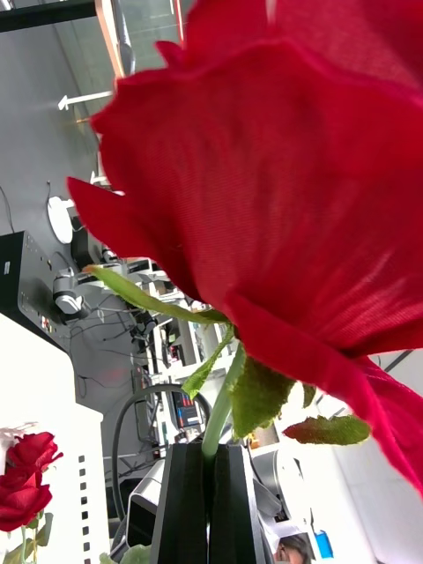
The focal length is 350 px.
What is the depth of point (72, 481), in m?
0.687
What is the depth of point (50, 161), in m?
3.540
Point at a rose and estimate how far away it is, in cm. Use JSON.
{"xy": [40, 451], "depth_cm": 56.7}
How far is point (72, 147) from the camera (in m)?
4.523
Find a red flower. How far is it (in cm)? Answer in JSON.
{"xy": [21, 496], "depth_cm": 49.2}
